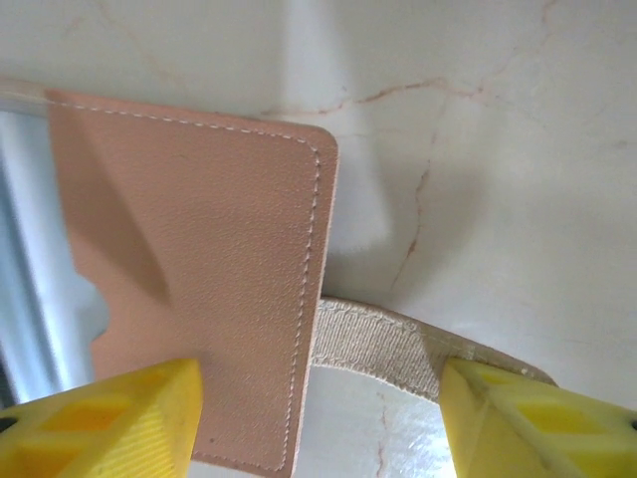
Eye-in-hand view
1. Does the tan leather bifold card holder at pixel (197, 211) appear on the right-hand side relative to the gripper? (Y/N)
N
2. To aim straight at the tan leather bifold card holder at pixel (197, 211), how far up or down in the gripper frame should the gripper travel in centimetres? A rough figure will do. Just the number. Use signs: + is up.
4
